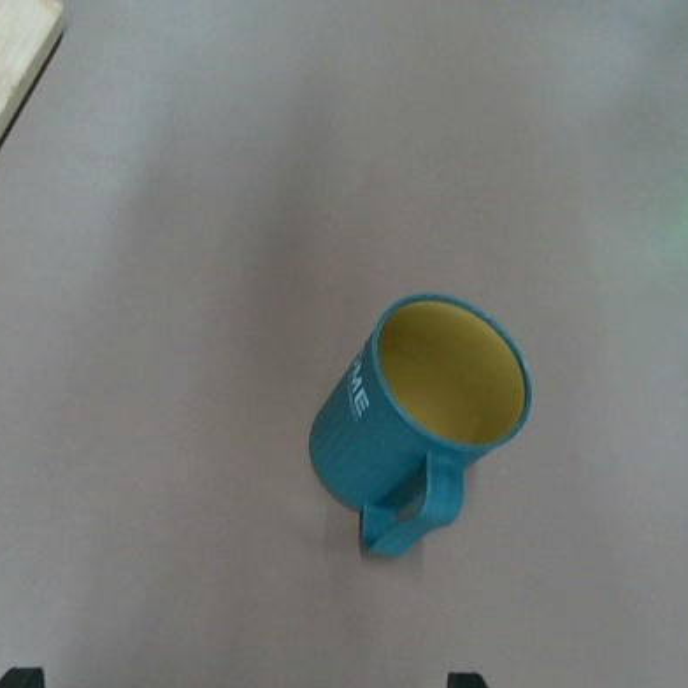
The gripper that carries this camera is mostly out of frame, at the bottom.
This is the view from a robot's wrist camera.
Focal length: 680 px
> Robot, is the cup under 50 cm from your finger tips?
yes
